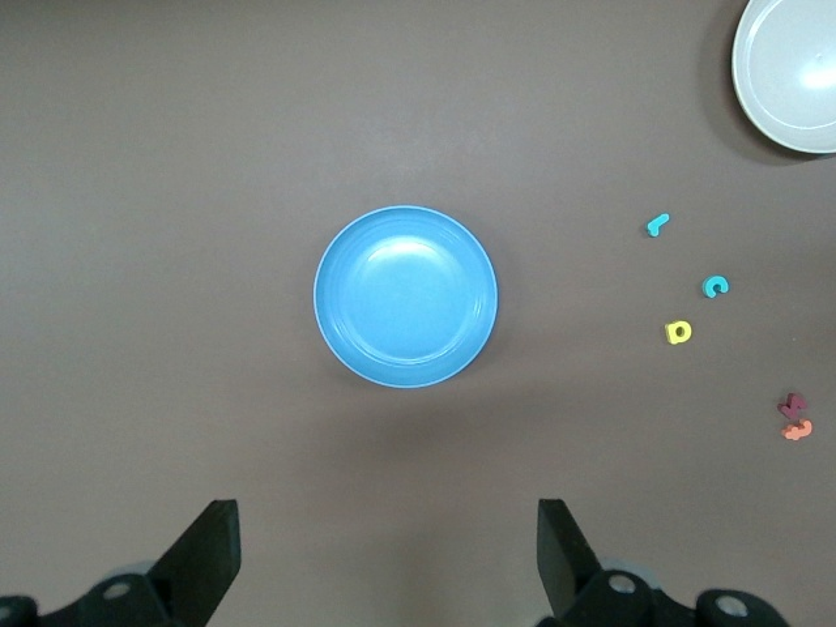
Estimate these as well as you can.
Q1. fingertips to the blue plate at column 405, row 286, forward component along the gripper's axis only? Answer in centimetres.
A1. 40.1 centimetres.

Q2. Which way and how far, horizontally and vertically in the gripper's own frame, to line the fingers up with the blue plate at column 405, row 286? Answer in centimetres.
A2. Left by 0.9 centimetres, up by 6.3 centimetres.

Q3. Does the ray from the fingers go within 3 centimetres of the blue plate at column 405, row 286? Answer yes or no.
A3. No.

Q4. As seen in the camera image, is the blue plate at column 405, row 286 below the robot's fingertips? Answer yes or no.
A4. No.

